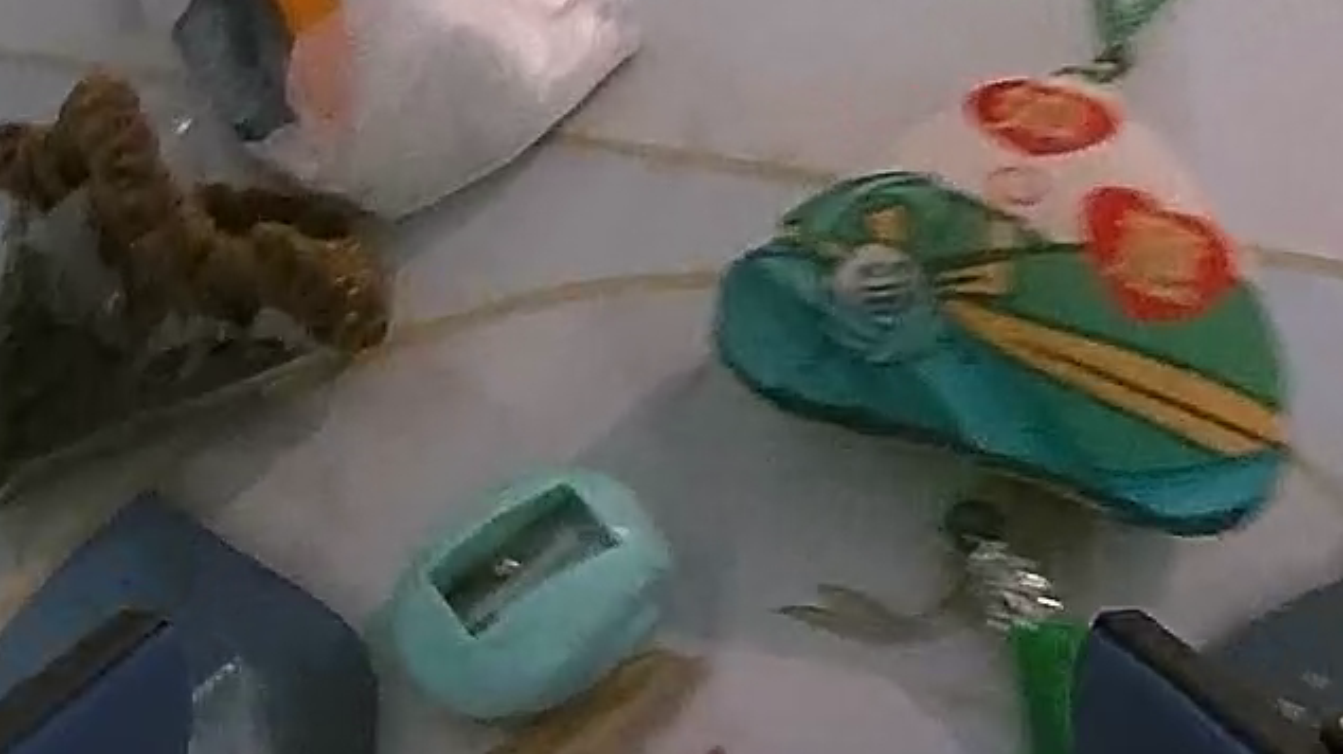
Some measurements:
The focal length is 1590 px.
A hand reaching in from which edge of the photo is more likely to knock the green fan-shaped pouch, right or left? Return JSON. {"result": "right"}
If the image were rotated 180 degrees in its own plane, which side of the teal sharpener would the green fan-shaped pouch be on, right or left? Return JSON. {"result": "left"}
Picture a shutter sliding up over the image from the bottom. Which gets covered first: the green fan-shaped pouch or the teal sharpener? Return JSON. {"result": "the teal sharpener"}
